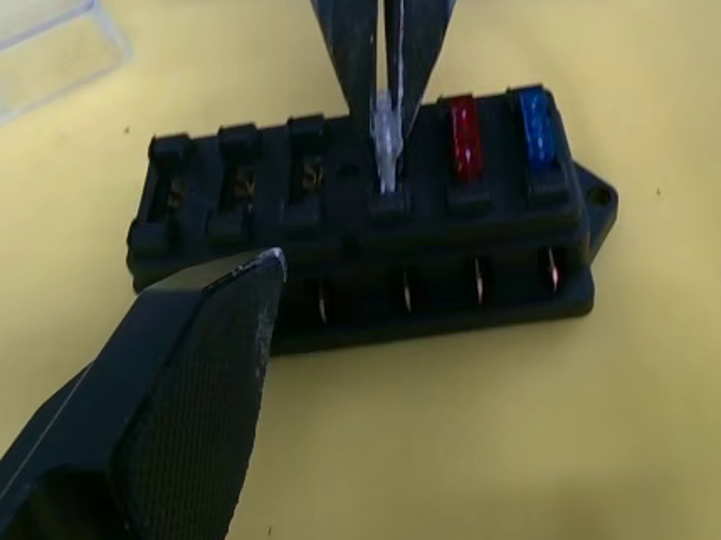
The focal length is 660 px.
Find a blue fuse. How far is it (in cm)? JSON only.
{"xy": [531, 100], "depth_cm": 14.1}
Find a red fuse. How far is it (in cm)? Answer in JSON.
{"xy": [468, 155], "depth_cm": 13.4}
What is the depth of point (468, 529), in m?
0.117
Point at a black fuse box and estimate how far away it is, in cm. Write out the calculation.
Pixel: (486, 236)
Edge pixels: (129, 257), (614, 193)
Span in pixels = sqrt((614 - 129)^2 + (257 - 193)^2) = 489 px
Physical span ≈ 10.3 cm
Distance = focal length * physical span / span in pixels = 660 * 10.3 / 489 = 13.9 cm
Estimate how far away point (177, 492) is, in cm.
6.4
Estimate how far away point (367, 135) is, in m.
0.134
